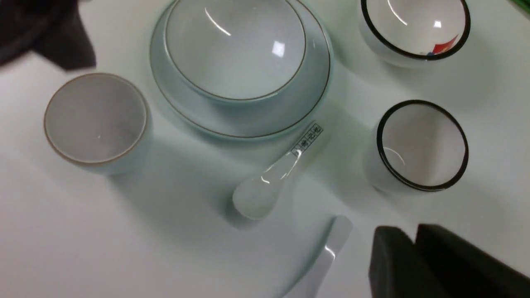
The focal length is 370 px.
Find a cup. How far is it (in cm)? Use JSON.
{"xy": [98, 120], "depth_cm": 33.8}
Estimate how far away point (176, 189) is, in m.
0.348
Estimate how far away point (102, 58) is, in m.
0.377
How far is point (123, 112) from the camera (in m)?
0.336
